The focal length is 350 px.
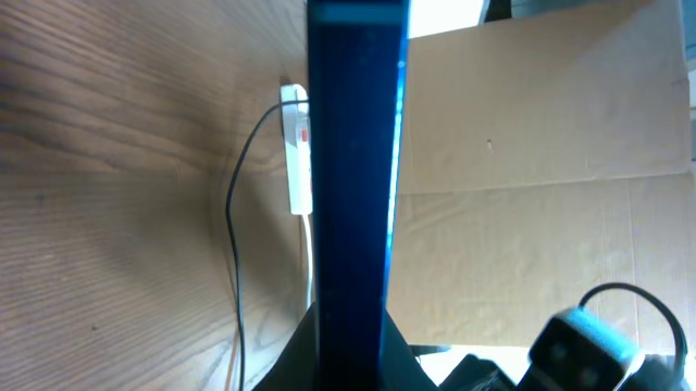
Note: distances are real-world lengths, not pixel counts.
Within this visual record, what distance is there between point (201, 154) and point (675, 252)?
1012mm

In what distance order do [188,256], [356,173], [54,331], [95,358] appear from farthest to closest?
1. [188,256]
2. [95,358]
3. [54,331]
4. [356,173]

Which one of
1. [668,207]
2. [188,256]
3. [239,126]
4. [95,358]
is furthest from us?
[668,207]

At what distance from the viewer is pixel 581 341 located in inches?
7.74

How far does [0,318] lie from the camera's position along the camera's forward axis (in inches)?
7.33

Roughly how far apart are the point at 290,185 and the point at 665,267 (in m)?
0.874

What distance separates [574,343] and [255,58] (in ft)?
1.561

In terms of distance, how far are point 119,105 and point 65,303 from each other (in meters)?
0.144

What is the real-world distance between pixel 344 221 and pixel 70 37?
0.918ft

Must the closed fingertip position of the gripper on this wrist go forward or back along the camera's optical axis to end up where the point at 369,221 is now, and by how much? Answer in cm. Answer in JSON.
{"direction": "back", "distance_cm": 4.3}

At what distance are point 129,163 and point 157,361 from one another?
0.162 meters

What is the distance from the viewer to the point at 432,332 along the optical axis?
3.151 feet

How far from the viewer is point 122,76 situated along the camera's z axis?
0.270 meters

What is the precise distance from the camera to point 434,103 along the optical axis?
919 millimetres

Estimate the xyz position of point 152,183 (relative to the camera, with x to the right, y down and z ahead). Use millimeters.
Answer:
(-166, -11, 295)

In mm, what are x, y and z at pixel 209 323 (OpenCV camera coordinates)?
(-143, 129, 355)

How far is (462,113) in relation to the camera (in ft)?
2.961

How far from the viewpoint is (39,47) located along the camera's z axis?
21.2 cm

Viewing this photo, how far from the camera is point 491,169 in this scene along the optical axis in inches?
35.22

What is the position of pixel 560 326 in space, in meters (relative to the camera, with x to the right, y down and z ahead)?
(0.123, 0.077, 0.206)

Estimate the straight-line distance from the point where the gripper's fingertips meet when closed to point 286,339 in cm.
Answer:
48.0

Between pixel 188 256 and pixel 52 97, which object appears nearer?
pixel 52 97

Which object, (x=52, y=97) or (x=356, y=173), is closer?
(x=356, y=173)

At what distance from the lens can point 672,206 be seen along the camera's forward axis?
796mm

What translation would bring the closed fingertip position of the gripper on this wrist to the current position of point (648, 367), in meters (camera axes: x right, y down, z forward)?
(0.165, 0.061, 0.098)

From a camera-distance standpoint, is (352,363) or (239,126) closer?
(352,363)

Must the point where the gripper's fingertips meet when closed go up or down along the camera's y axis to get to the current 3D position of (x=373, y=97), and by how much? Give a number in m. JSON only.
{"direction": "up", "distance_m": 0.046}
